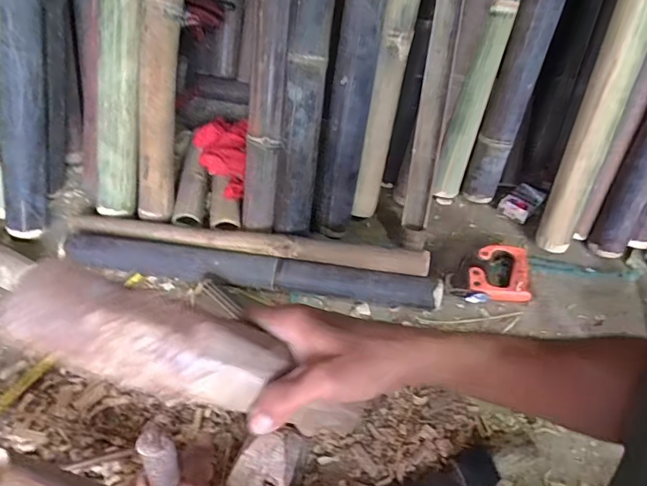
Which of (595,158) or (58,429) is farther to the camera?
(595,158)

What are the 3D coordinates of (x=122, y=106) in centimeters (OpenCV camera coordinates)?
(-34.5, -23.4, 80.0)

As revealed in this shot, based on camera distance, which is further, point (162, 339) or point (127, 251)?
point (127, 251)

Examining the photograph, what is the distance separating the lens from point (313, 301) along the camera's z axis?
798 millimetres

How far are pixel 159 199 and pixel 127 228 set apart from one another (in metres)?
0.079

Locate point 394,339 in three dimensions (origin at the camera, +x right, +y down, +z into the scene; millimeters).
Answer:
(50, 68, 330)

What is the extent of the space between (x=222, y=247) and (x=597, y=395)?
0.605 metres

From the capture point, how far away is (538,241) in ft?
2.863

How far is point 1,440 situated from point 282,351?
529 mm

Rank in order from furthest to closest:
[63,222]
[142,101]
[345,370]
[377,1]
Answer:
[63,222], [142,101], [377,1], [345,370]

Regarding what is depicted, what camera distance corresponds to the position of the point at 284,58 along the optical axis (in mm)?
728

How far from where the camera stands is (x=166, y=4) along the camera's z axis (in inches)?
29.22

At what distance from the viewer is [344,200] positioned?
0.854 metres

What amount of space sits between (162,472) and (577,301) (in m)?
0.711

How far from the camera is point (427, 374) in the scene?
33.0 cm

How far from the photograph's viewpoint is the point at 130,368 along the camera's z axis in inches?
12.30

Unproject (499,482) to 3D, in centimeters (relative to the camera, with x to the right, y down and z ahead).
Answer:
(22.7, 30.9, 60.0)

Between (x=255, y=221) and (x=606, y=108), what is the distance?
0.613 meters

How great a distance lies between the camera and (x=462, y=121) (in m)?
0.885

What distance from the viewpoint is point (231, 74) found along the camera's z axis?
1.219 meters

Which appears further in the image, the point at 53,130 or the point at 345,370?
the point at 53,130

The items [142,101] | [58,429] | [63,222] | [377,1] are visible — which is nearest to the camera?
[58,429]

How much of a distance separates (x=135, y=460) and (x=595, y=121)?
0.857 m
